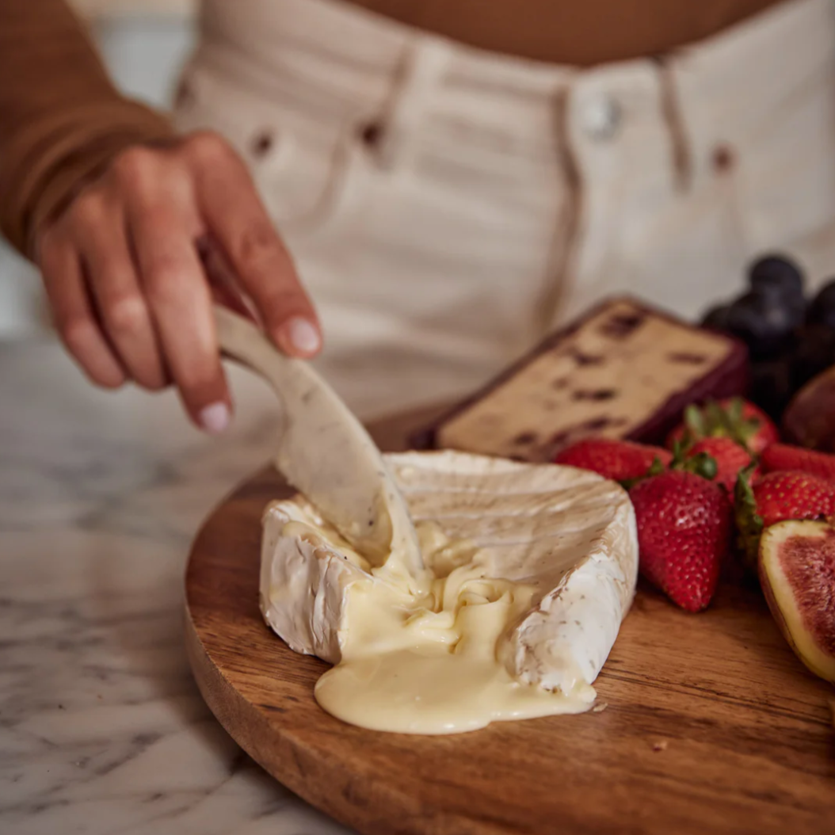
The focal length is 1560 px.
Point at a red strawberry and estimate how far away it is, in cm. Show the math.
Position in the image: (681, 535)
Edges: (671, 470), (693, 611)
Size in the image = sqrt((693 - 671)**2 + (611 - 470)**2) = 143 px
Real size ~ 4.0 cm
Depth = focal length * real size / size in the image = 1560 * 4.0 / 143 = 43.6 cm
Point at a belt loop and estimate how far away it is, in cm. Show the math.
Position in the image: (676, 124)
Edges: (662, 55), (687, 189)
Size in the image = sqrt((687 - 662)**2 + (189 - 55)**2) = 136 px
Real size ~ 5.6 cm
Depth = focal length * real size / size in the image = 1560 * 5.6 / 136 = 64.2 cm
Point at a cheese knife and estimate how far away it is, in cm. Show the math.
Position in the image: (327, 448)
Edges: (219, 306), (415, 573)
Size in the image = sqrt((415 - 219)**2 + (573 - 306)**2) = 331 px
Real size ~ 9.5 cm
Depth = focal length * real size / size in the image = 1560 * 9.5 / 331 = 44.8 cm
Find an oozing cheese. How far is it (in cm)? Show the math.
Position in the image: (468, 596)
Edges: (275, 627), (635, 562)
Size in the image = sqrt((635 - 275)**2 + (627 - 562)**2) = 366 px
Real size ~ 9.6 cm
Depth = focal length * real size / size in the image = 1560 * 9.6 / 366 = 40.9 cm
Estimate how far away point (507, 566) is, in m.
0.42
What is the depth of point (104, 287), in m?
0.50
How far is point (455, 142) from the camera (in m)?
0.64
